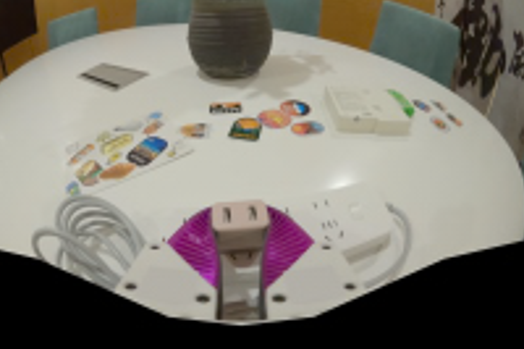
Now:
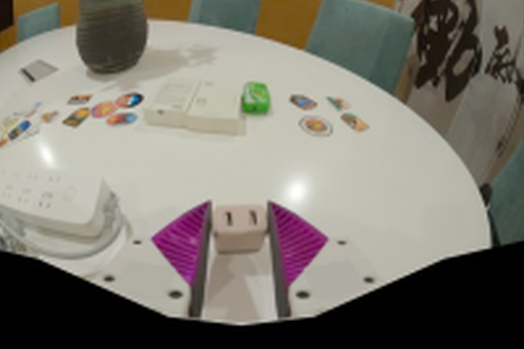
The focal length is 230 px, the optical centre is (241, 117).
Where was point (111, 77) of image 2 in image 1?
[243, 83]
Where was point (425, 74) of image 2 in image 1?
[466, 75]
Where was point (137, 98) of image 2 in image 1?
[302, 106]
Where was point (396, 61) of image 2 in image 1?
[449, 65]
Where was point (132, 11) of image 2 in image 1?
[265, 14]
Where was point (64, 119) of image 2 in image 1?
[227, 132]
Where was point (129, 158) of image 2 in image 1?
[352, 165]
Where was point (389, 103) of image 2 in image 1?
[462, 104]
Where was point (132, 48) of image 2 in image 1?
[265, 53]
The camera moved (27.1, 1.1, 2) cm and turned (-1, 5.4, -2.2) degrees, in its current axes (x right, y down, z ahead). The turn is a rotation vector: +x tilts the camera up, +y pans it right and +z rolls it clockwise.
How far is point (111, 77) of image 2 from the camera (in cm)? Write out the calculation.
Same point in image 1: (243, 83)
Lens distortion: too large to triangulate
Depth ~ 48.2 cm
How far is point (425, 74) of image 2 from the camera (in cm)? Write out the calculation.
Same point in image 1: (466, 75)
Lens distortion: too large to triangulate
Depth ~ 83.0 cm
